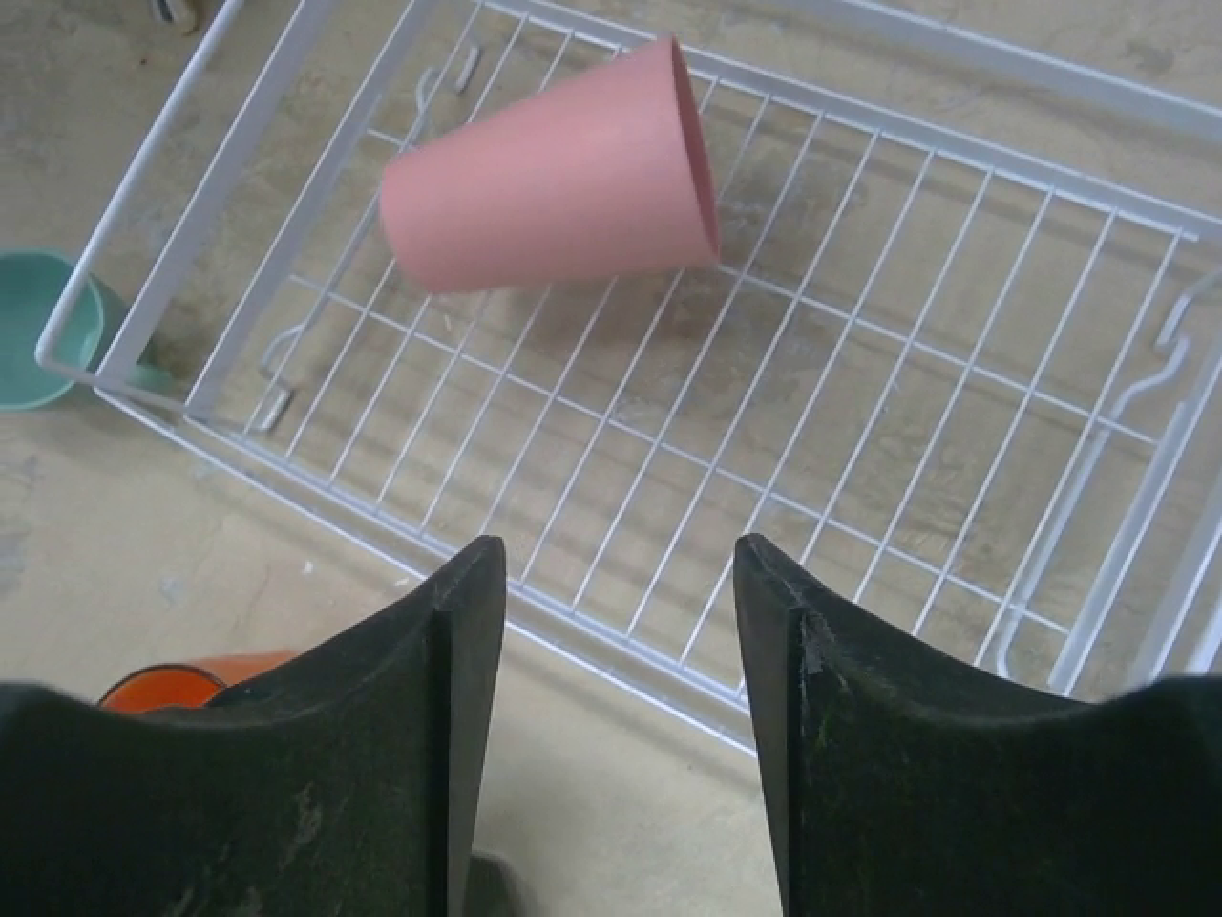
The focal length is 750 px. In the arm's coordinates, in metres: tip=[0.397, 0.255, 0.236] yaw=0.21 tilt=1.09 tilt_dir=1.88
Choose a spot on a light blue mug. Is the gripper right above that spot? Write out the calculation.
Light blue mug: pixel (35, 276)
Where the gripper would land: (704, 584)
Gap right in the image ≈ -0.351 m
Gap up in the image ≈ 0.165 m
Image right, in the arm's axes = (cos(yaw), sin(yaw)) = (cos(0.21), sin(0.21)) = (0.978, 0.208)
Image up, in the arm's axes = (-sin(yaw), cos(yaw)) = (-0.208, 0.978)
Move = gap right × image right + gap up × image up = -0.351 × (0.978, 0.208) + 0.165 × (-0.208, 0.978) = (-0.378, 0.088) m
Goal = tip + move = (0.397, 0.255) + (-0.378, 0.088) = (0.019, 0.343) m
Distance to move = √((-0.378)² + 0.088²) = 0.388 m
Lined up (within 0.02 m)? 0.388 ≥ 0.02, so no
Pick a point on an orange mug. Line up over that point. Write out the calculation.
Orange mug: pixel (159, 686)
Where the gripper would land: (704, 584)
Gap right in the image ≈ -0.230 m
Gap up in the image ≈ -0.045 m
Image right, in the arm's axes = (cos(yaw), sin(yaw)) = (cos(0.21), sin(0.21)) = (0.978, 0.208)
Image up, in the arm's axes = (-sin(yaw), cos(yaw)) = (-0.208, 0.978)
Move = gap right × image right + gap up × image up = -0.230 × (0.978, 0.208) + (-0.045) × (-0.208, 0.978) = (-0.216, -0.092) m
Goal = tip + move = (0.397, 0.255) + (-0.216, -0.092) = (0.181, 0.163) m
Distance to move = √((-0.216)² + (-0.092)²) = 0.235 m
Lined up to begin with (within 0.02 m)? 0.235 ≥ 0.02, so no
